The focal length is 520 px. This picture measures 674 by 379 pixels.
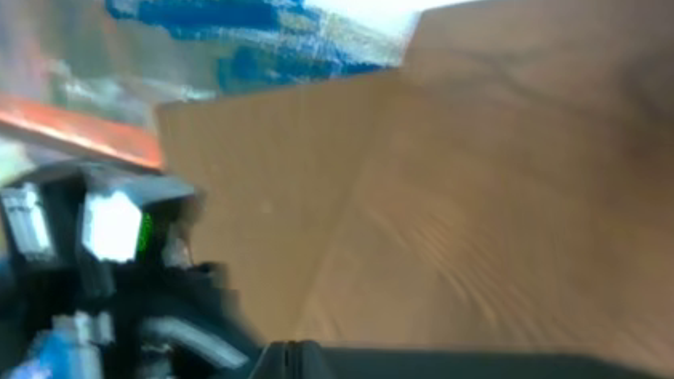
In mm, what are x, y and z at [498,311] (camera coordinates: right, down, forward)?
(154, 117, 515)

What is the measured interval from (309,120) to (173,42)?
0.884ft

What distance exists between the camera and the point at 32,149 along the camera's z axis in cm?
82.6

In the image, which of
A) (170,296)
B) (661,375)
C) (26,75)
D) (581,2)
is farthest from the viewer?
(26,75)

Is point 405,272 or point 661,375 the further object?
point 405,272

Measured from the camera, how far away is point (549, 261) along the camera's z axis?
47.5cm

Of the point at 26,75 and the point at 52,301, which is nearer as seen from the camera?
the point at 52,301

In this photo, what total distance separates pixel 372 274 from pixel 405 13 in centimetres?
46.7

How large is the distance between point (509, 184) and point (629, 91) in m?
0.14

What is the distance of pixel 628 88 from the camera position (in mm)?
455

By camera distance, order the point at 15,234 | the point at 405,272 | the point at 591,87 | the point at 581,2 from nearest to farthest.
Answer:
the point at 15,234, the point at 591,87, the point at 581,2, the point at 405,272

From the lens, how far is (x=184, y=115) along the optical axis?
2.884 feet

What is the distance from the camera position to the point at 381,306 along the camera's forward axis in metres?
0.73

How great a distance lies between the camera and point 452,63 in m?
0.76

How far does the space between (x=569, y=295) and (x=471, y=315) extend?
0.12 meters

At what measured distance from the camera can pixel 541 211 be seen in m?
0.50

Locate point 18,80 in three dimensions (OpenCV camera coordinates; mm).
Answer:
(-513, -175, 791)

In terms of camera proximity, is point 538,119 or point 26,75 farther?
point 26,75

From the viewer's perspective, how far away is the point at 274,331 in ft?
3.38

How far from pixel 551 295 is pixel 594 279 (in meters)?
0.04

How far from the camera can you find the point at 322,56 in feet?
3.00

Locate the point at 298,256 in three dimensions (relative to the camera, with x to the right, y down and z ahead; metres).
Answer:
(-0.076, 0.130, 1.005)

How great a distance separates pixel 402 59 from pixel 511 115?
0.39m
